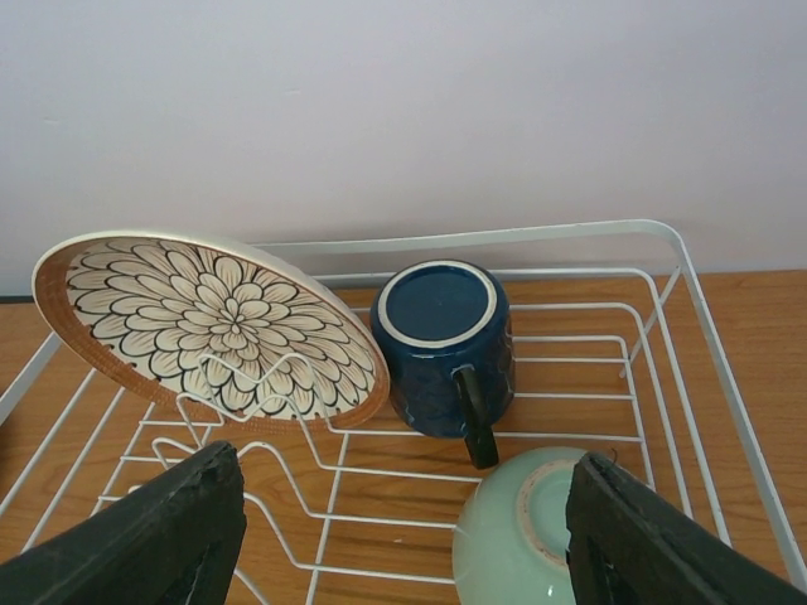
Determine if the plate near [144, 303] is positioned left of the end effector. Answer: Yes.
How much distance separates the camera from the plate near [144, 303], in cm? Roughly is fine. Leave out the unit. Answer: 30
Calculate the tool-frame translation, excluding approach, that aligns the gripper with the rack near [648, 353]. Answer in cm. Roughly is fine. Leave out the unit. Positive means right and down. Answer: [16, 12]
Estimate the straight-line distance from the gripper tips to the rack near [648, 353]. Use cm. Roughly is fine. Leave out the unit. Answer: 29
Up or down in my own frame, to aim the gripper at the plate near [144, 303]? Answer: down
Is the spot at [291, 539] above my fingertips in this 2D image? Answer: No.
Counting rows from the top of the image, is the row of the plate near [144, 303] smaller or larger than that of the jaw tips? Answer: Smaller.
